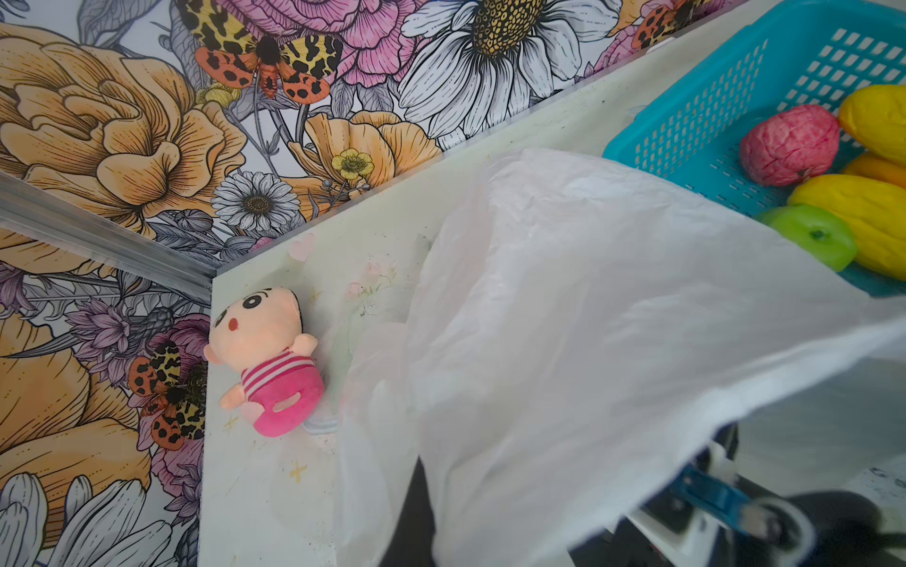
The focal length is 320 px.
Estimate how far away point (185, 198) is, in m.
0.470
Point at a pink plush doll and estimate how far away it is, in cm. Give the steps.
Location: (259, 341)
Edges: (234, 302), (295, 427)
Span in the image = √((295 - 234)² + (427 - 302)²) = 139 px
Actual span ≈ 16.5 cm
Distance = focal length × actual span / span in the image = 320 × 16.5 / 139 = 38.0 cm
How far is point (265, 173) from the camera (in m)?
0.477
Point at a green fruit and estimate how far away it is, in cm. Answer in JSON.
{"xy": [807, 225], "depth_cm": 26.8}
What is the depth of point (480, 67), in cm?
44.2
